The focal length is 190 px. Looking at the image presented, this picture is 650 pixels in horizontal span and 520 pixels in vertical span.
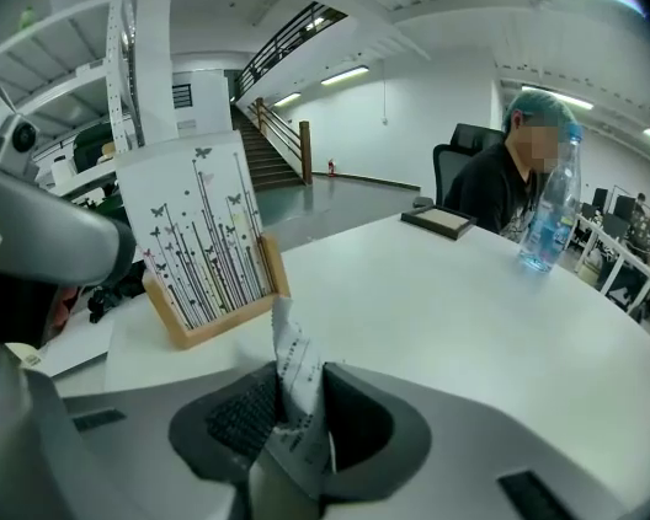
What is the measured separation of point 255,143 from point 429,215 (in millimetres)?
4844

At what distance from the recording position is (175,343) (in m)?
0.12

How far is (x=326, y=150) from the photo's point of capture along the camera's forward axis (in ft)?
14.78

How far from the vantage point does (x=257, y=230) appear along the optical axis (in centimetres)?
14.2

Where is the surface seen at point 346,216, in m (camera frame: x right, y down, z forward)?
(0.265, -0.526, 2.253)

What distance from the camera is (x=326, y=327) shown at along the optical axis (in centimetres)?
14.0

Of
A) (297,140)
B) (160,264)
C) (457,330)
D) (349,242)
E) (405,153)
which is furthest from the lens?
(297,140)

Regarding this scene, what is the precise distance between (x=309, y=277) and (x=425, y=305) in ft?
0.39

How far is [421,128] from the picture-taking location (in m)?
2.75

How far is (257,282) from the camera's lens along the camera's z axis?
149mm

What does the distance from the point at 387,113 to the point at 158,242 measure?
14.160 feet

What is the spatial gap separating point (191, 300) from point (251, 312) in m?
0.05

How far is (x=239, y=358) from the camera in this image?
116 mm

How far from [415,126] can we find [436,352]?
12.971ft

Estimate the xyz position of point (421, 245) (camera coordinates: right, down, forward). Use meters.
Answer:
(0.141, -0.023, 0.260)

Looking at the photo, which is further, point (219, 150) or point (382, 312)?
point (382, 312)

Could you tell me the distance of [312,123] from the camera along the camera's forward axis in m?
4.49

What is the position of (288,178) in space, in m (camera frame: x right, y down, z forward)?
(-0.743, -1.730, 3.740)

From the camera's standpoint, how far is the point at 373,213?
2.39 meters

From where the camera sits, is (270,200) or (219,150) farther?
(270,200)

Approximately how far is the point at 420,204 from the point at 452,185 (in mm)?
168

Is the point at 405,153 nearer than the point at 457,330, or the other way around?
the point at 457,330

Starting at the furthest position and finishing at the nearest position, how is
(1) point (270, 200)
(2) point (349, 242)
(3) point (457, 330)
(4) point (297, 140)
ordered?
(4) point (297, 140) > (1) point (270, 200) > (2) point (349, 242) > (3) point (457, 330)
